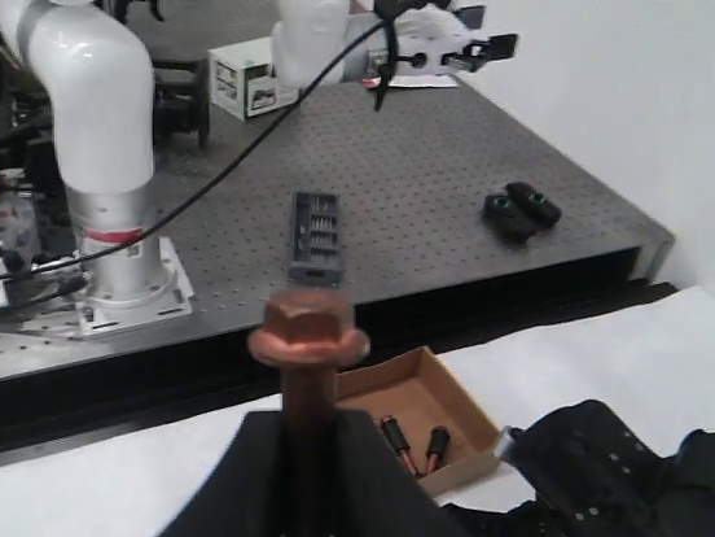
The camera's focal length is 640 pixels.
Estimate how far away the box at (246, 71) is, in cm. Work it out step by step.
True size ~ 12.4 cm
Endpoints: (238, 43), (260, 113)
Apparent size = sqrt((260 - 238)**2 + (113 - 43)**2) = 73 px
Distance from the camera = focal length * true size / apparent size = 640 * 12.4 / 73 = 108.7 cm
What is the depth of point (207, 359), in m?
0.742
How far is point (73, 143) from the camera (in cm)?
61.2
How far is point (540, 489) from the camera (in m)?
0.432
